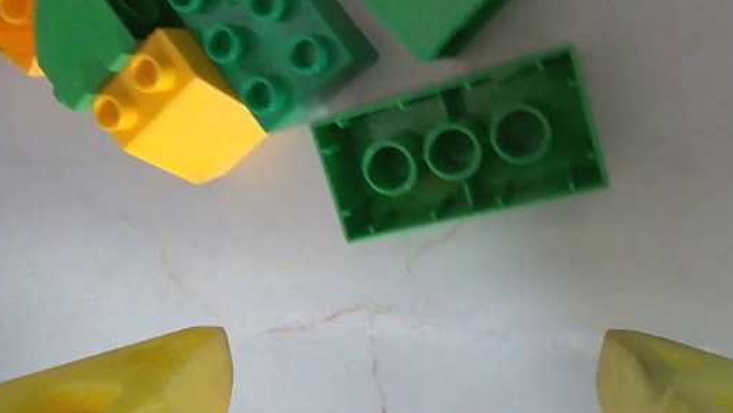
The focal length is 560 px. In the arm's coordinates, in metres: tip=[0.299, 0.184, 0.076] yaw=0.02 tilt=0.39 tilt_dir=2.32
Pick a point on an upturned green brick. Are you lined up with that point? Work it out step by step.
Upturned green brick: pixel (461, 144)
Spot straight below the gripper: (475, 240)
Error right in the image: about -0.001 m
Error up in the image: about 0.028 m
Image right, in the arm's axes = (cos(yaw), sin(yaw)) = (cos(0.02), sin(0.02)) = (1.000, 0.020)
Image up, in the arm's axes = (-sin(yaw), cos(yaw)) = (-0.020, 1.000)
Move = error right * image right + error up * image up = -0.001 * (1.000, 0.020) + 0.028 * (-0.020, 1.000) = (-0.002, 0.028) m
Target = tip + move = (0.299, 0.184) + (-0.002, 0.028) = (0.297, 0.212) m
Distance to move = sqrt((-0.002)^2 + 0.028^2) = 0.028 m
Lined up (within 0.02 m)? 0.028 >= 0.02, so no
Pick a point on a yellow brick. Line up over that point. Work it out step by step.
Yellow brick: pixel (178, 109)
Spot straight below the gripper: (475, 240)
Error right in the image: about -0.070 m
Error up in the image: about 0.036 m
Image right, in the arm's axes = (cos(yaw), sin(yaw)) = (cos(0.02), sin(0.02)) = (1.000, 0.020)
Image up, in the arm's axes = (-sin(yaw), cos(yaw)) = (-0.020, 1.000)
Move = error right * image right + error up * image up = -0.070 * (1.000, 0.020) + 0.036 * (-0.020, 1.000) = (-0.071, 0.035) m
Target = tip + move = (0.299, 0.184) + (-0.071, 0.035) = (0.228, 0.219) m
Distance to move = sqrt((-0.071)^2 + 0.035^2) = 0.079 m
Lined up already (within 0.02 m)? 0.079 >= 0.02, so no
